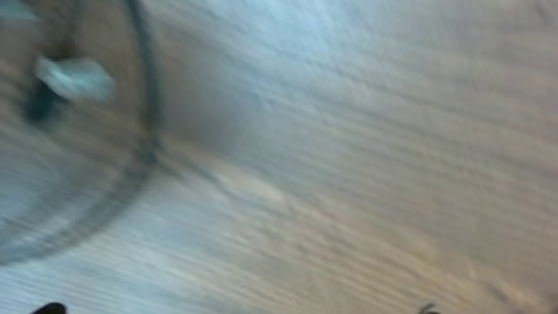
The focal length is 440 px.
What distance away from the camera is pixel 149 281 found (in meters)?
0.201

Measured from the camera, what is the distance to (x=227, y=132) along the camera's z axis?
0.605 ft

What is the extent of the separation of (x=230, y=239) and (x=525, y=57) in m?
0.161

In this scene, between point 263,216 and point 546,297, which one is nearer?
point 263,216

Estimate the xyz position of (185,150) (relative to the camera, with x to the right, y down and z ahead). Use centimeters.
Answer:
(-4.0, -0.2, 18.2)

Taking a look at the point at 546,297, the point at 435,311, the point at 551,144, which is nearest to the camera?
the point at 551,144

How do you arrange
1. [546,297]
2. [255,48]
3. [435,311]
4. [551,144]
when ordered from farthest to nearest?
[546,297] > [435,311] > [551,144] > [255,48]

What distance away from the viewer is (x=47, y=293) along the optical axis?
189 millimetres

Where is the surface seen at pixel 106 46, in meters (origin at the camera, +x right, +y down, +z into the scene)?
(-0.064, -0.041, 0.159)

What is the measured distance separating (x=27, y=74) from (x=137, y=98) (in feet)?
0.132

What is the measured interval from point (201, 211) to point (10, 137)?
3.27 inches

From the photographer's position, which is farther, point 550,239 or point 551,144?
point 550,239

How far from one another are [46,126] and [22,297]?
0.083m

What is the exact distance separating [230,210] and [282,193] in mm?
25

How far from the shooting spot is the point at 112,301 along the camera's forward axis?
19.9cm

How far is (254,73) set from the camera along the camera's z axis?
0.178 metres

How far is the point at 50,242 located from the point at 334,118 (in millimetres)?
135

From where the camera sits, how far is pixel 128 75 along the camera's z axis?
16.5 centimetres

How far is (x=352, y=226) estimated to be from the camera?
0.723 ft

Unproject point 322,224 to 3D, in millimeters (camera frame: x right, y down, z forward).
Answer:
(21, 33, 215)

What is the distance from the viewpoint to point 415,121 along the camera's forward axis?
8.15 inches

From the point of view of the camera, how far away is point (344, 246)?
0.224 meters

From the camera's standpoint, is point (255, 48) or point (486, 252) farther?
point (486, 252)
